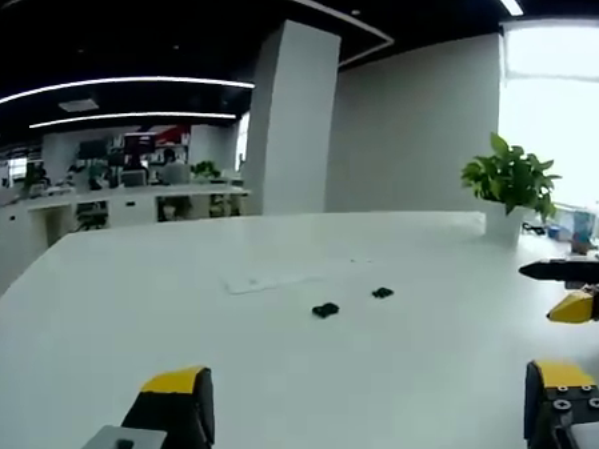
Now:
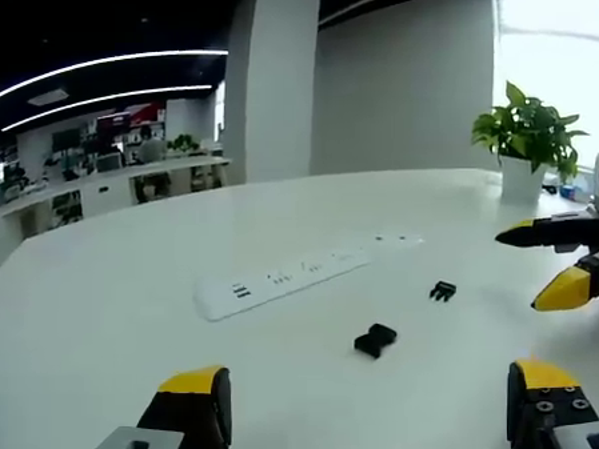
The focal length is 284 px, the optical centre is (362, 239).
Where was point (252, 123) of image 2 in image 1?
[272, 158]
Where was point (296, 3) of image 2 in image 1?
[318, 45]
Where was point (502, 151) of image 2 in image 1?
[484, 195]
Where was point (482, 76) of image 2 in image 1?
[488, 120]
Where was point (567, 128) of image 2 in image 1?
[545, 173]
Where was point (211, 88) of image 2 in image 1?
[235, 118]
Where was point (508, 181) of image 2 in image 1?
[489, 222]
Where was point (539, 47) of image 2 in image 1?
[542, 91]
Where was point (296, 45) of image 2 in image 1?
[317, 87]
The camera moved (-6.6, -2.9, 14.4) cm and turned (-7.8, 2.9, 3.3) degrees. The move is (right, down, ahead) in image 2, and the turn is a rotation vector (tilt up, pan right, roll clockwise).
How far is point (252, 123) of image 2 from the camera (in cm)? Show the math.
In image 1: (272, 158)
Lens distortion: too large to triangulate
Depth ~ 221.9 cm
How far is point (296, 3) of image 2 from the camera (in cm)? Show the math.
In image 1: (318, 45)
Lens distortion: too large to triangulate
Depth ~ 197.5 cm
